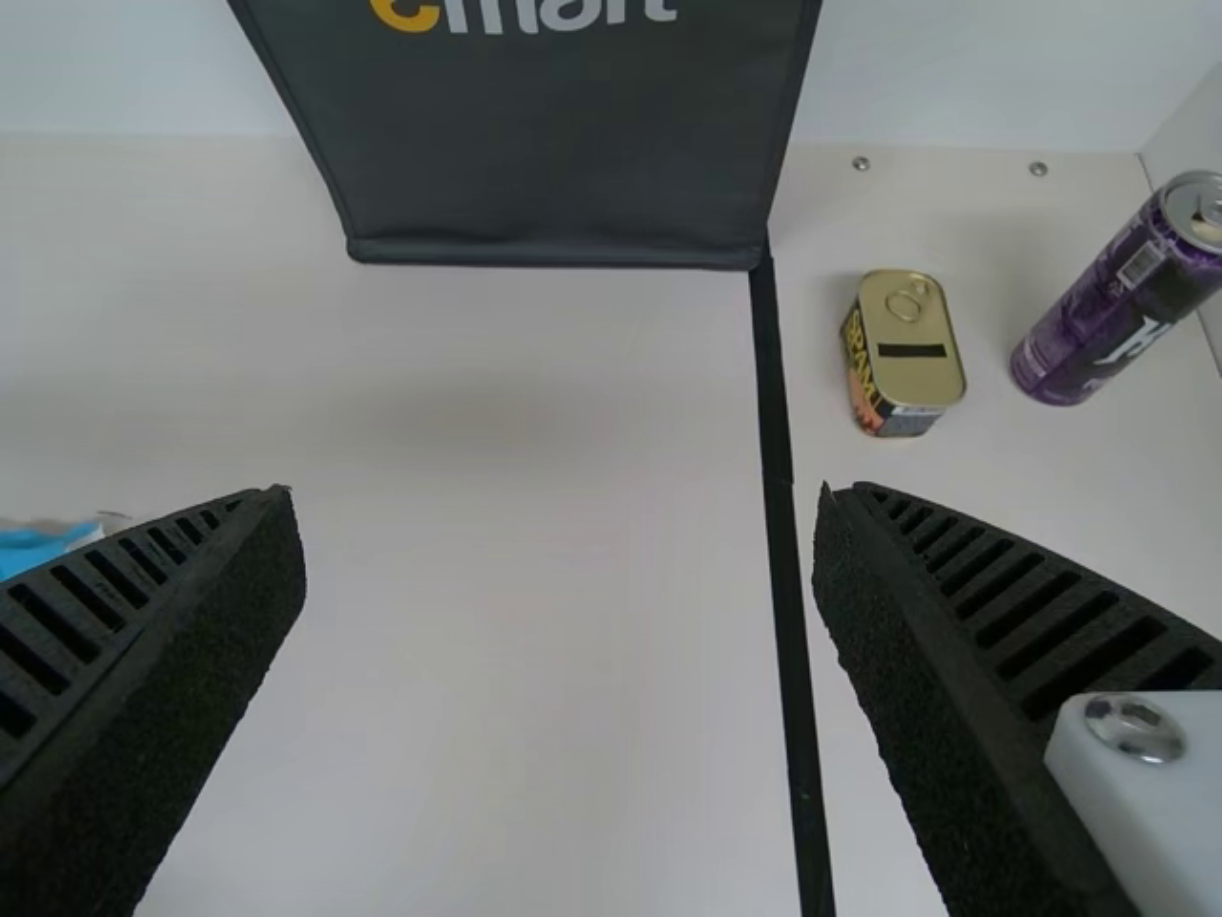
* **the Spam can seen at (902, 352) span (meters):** 0.109
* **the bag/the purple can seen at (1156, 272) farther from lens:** bag
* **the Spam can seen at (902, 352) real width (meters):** 0.065
